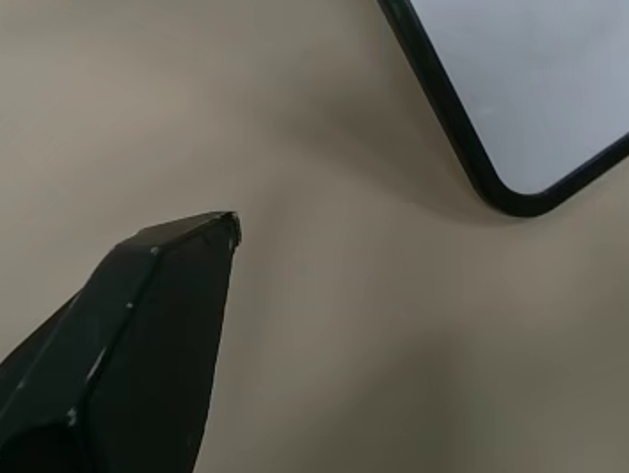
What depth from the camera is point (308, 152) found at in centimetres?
14.8

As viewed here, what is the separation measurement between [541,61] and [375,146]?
4.0 cm

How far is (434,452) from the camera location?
12.1 cm

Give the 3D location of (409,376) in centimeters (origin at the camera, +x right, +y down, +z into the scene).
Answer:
(1.8, 2.5, 12.9)

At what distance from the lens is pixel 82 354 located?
2.64 inches

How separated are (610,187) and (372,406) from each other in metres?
0.070

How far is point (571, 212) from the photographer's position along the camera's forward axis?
5.65 inches

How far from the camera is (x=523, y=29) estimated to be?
0.417 feet

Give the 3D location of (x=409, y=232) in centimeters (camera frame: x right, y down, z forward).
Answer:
(2.0, -0.1, 14.3)

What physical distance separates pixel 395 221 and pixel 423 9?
0.044 meters

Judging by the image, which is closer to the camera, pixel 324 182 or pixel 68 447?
pixel 68 447

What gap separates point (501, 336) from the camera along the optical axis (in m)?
0.132

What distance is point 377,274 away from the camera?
13.9 centimetres

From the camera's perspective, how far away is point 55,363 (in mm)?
67

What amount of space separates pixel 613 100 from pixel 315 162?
6.3 cm

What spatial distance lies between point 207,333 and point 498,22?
7.8 cm

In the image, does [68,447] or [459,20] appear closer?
[68,447]

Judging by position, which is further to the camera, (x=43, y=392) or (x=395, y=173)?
(x=395, y=173)

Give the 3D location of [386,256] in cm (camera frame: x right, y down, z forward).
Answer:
(1.5, 0.4, 14.1)

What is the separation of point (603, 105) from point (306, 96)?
0.204ft

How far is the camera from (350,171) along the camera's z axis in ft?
0.485
